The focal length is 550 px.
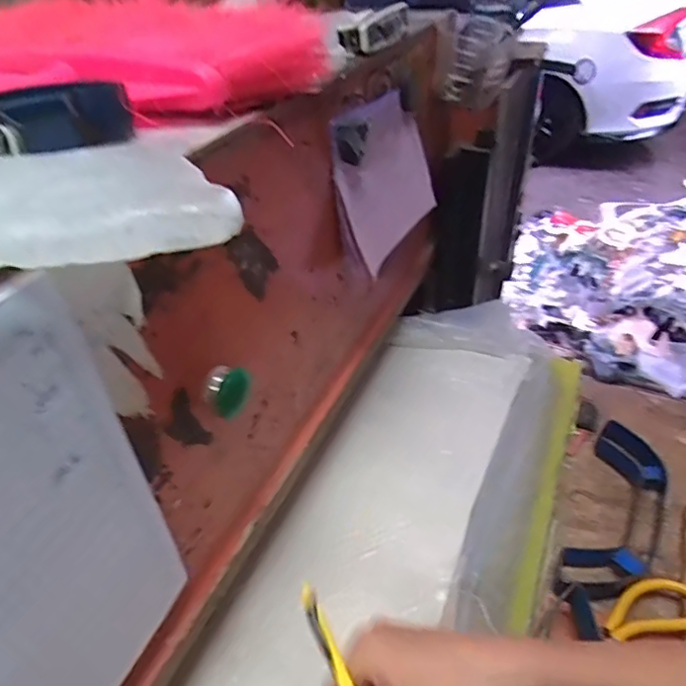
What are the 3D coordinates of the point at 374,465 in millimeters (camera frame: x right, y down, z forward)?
(39, 153, 691)

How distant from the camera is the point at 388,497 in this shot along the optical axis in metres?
0.65

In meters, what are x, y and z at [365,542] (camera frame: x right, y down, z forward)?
(0.025, 0.217, 0.600)

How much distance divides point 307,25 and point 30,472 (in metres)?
0.36

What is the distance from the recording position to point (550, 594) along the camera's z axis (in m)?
0.57

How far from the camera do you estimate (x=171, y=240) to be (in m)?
0.25

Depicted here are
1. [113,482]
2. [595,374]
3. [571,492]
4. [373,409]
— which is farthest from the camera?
[595,374]

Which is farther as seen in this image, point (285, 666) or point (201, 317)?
point (285, 666)

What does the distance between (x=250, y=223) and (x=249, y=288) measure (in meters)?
0.05

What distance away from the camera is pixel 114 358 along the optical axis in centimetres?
31.1

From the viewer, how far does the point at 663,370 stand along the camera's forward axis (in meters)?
2.17

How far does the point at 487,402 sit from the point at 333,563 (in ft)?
1.01

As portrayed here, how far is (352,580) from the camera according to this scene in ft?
1.84

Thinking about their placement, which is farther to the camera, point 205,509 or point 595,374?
point 595,374

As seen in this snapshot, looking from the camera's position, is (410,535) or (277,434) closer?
(277,434)

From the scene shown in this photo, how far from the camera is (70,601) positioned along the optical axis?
0.31 metres

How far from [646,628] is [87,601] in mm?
494

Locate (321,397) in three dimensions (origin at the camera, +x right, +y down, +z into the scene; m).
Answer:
(-0.023, 0.060, 0.606)

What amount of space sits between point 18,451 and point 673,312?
2397 millimetres

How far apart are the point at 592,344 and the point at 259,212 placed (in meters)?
2.12

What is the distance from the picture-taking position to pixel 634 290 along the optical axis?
2327 mm

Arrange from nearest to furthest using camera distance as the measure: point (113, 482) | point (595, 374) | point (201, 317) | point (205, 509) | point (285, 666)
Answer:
point (113, 482), point (201, 317), point (205, 509), point (285, 666), point (595, 374)

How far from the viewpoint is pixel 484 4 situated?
0.88 metres
